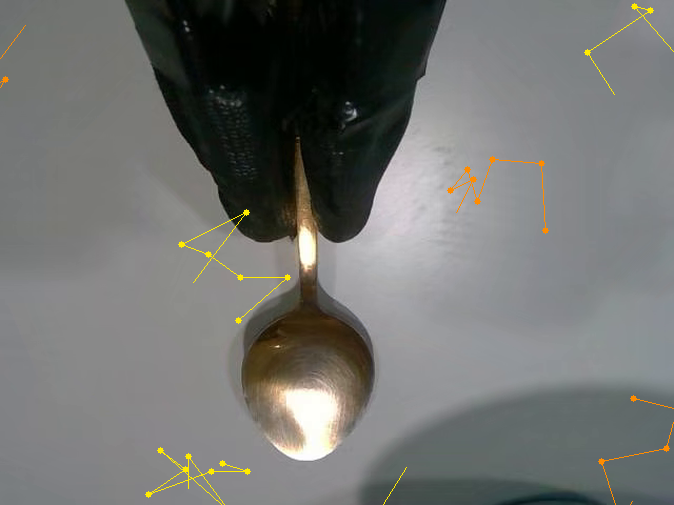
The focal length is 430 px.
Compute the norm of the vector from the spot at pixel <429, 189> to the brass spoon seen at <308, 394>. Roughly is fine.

Close to 63mm.

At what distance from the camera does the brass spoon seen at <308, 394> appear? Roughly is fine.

Estimated at 115mm.

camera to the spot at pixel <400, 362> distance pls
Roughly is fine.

About 125mm from the camera.

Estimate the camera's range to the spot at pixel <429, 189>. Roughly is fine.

I'd estimate 108mm.

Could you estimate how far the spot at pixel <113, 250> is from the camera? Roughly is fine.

That's 111mm.

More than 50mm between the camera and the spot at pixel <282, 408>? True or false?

True.

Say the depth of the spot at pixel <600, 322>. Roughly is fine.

121mm from the camera.

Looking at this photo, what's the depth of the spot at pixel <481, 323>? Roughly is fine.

Depth: 120mm.

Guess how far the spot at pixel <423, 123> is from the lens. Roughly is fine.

It's 103mm away.

